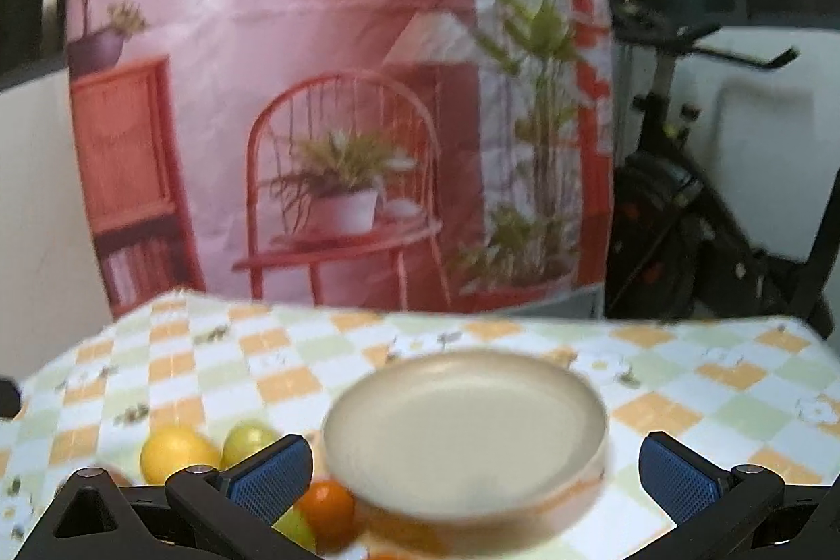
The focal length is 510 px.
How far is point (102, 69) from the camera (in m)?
0.640
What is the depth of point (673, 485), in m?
0.108
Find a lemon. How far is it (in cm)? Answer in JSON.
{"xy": [170, 449], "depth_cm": 26.6}
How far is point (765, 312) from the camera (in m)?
1.041
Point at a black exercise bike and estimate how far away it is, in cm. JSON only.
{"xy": [680, 257], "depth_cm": 125.0}
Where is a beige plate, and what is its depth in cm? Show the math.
Location: (459, 433)
Edges: (322, 442), (606, 428)
Size in the image = √((606 − 322)² + (442 − 428)²) = 284 px
Physical size ≈ 19.0 cm
Depth = focal length × physical size / size in the image = 510 × 19.0 / 284 = 34.1 cm
